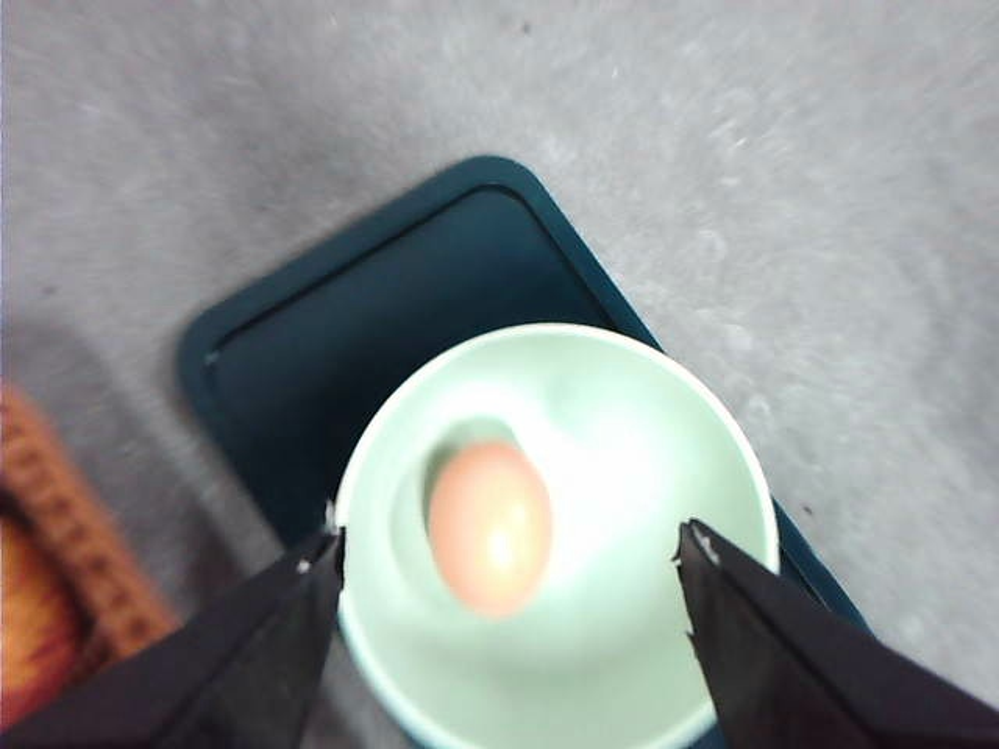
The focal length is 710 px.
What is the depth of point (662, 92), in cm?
32.5
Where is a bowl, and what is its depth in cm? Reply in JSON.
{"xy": [632, 445], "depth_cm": 26.3}
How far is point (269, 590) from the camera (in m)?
0.101
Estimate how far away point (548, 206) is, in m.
0.300
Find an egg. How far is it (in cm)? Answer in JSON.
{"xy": [490, 507], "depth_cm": 25.1}
